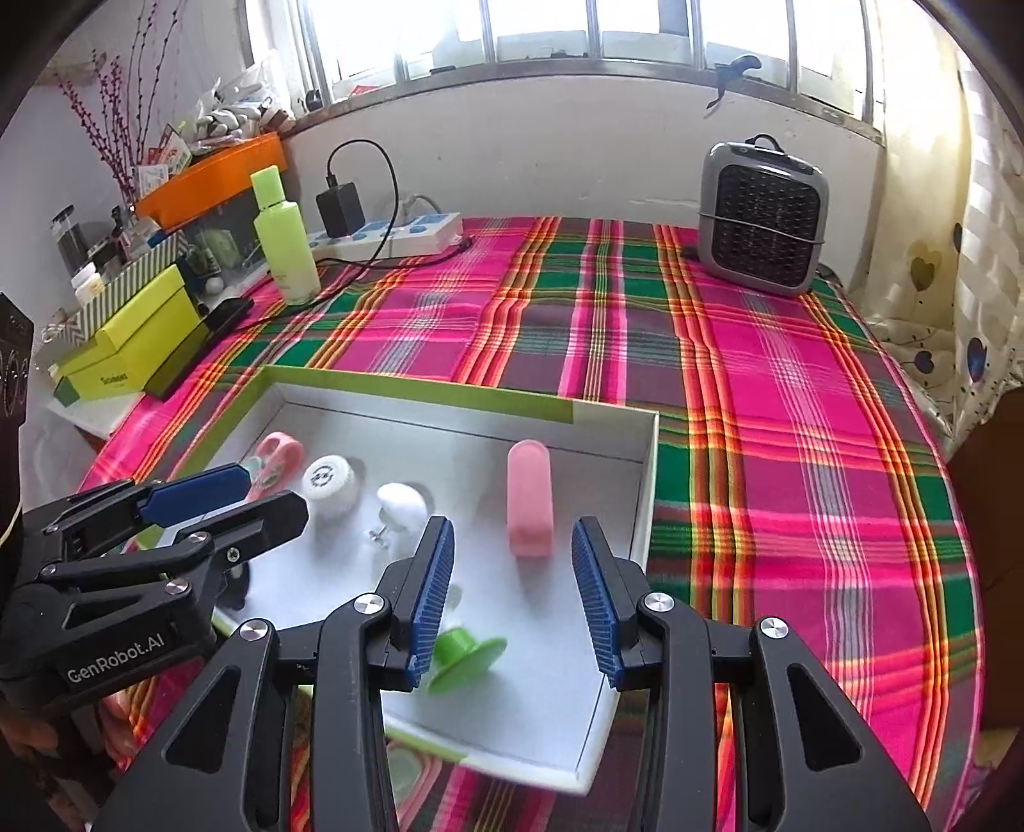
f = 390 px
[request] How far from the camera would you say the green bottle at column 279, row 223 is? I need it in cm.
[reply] I'd estimate 30.0 cm.
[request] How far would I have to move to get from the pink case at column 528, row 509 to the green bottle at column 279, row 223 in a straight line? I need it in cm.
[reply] Roughly 36.1 cm.
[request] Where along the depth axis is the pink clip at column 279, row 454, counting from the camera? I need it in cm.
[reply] It's about 19.0 cm away.
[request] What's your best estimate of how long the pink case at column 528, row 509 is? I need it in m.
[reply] 0.049 m end to end.
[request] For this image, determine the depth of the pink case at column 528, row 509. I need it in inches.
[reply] The pink case at column 528, row 509 sits about 5.9 in away.
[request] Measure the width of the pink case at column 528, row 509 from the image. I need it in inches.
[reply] Something like 0.7 in.
